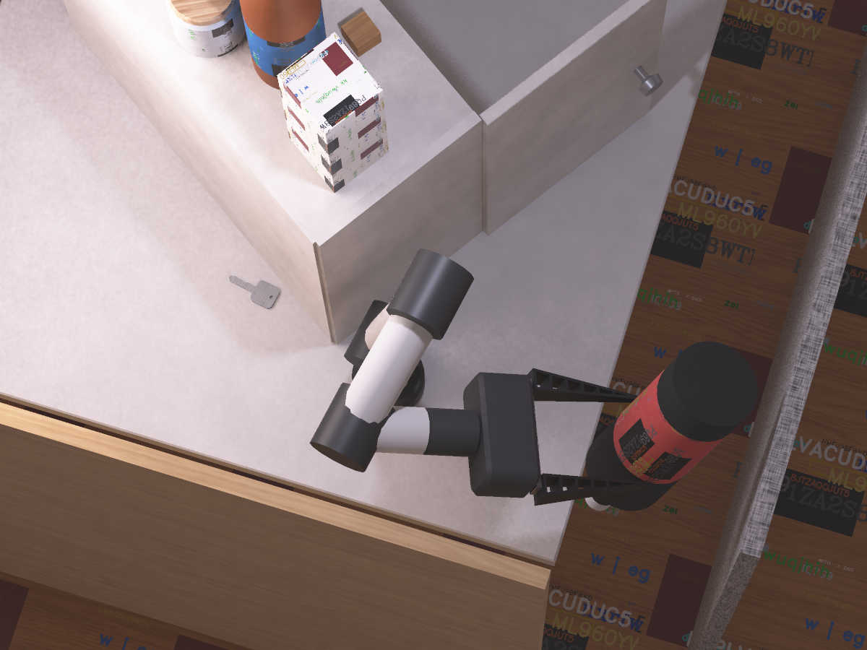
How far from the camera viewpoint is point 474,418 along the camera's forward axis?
324.1 centimetres

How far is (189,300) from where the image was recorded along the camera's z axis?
3692 mm

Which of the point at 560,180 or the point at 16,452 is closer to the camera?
the point at 16,452

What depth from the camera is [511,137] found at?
3.40 meters

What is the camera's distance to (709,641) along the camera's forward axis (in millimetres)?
3749

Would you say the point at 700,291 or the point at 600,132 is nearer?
the point at 600,132

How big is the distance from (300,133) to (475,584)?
0.48 m

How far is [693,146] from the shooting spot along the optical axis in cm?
456.3

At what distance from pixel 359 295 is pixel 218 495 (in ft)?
1.23

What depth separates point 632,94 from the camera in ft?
11.84

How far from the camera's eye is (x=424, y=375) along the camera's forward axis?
3.64 meters

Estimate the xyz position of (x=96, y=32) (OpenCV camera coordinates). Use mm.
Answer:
(-364, -316, 3611)

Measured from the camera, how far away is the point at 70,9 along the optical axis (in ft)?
12.03

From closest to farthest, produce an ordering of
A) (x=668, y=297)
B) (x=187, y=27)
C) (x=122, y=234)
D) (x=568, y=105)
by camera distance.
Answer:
(x=187, y=27)
(x=568, y=105)
(x=122, y=234)
(x=668, y=297)

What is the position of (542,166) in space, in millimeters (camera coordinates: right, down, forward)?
(118, -171, 3605)

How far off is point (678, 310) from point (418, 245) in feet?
3.35

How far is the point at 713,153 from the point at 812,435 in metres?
0.41

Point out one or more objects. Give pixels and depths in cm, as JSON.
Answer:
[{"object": "bottle", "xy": [673, 424], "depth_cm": 319.5}, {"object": "block", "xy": [361, 34], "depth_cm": 328.9}]
